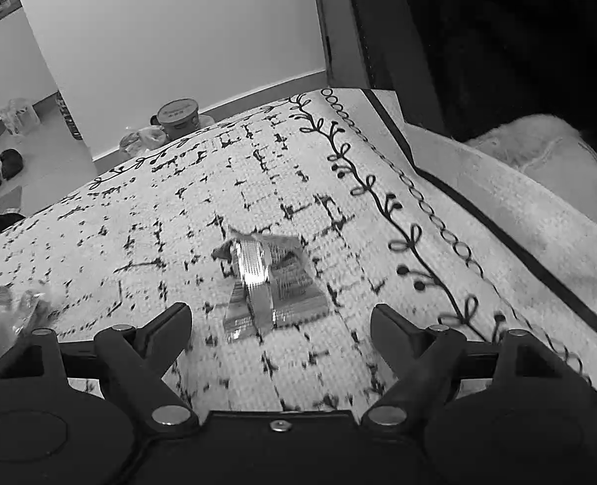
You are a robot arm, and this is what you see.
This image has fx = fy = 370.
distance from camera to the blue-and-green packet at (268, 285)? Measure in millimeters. The range from the camera to the blue-and-green packet at (268, 285) is 163 millimetres.
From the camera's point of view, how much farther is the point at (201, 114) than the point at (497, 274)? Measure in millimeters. The offset in depth of the point at (201, 114) relative to the point at (497, 274) is 1059 millimetres.
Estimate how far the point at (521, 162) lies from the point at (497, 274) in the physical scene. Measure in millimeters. Measured point to point, the point at (497, 274) and the point at (521, 162) are 59 millimetres apart.
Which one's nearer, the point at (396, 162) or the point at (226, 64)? Of the point at (396, 162) and the point at (226, 64), the one in front from the camera's view is the point at (396, 162).
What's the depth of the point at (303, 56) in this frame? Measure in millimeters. Measured from the camera, the point at (303, 56) is 1234 millimetres away.
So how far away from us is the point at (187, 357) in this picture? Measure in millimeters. The image puts the point at (187, 357) at a depth of 161 millimetres.
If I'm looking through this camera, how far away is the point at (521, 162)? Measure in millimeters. The point at (521, 162) lies at roughly 159 millimetres from the camera.
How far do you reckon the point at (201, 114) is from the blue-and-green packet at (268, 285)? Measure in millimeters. The actual distance between the point at (201, 114) and the blue-and-green packet at (268, 285) is close to 1195 millimetres.
